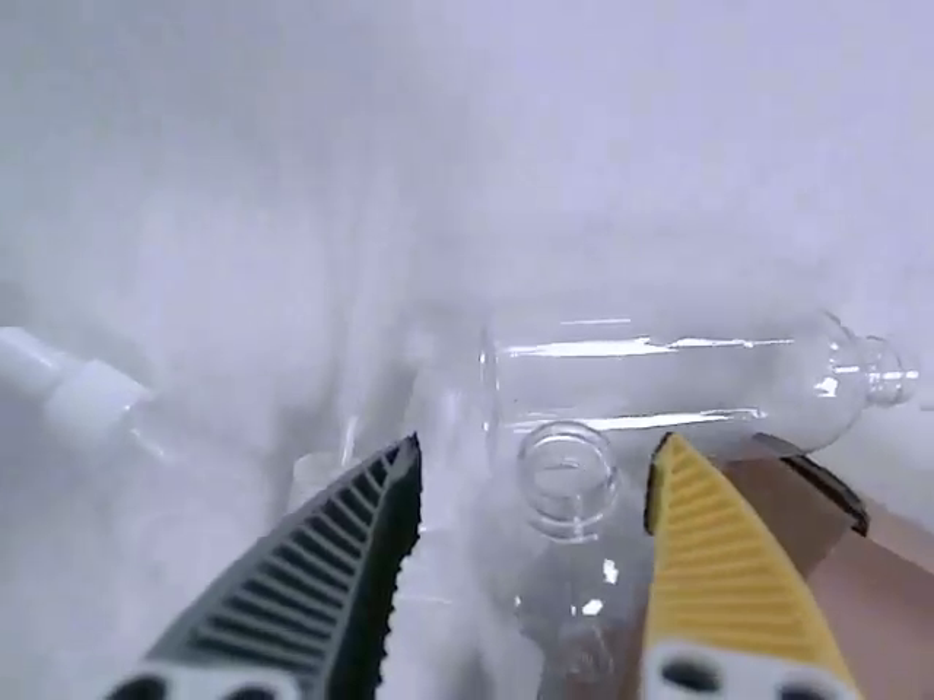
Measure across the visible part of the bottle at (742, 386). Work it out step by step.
Real size ≈ 13.4 cm
Edge pixels: (485, 389), (914, 385)
Apparent size = √((914 - 485)² + (389 - 385)²) = 429 px
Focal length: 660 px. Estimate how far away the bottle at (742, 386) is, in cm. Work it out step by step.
Distance = focal length × real size / apparent size = 660 × 13.4 / 429 = 20.6 cm
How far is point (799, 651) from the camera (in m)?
0.080
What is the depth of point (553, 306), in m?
0.186
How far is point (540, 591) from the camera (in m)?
0.210
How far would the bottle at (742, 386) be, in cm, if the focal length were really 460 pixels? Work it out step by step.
Distance = focal length × real size / apparent size = 460 × 13.4 / 429 = 14.4 cm
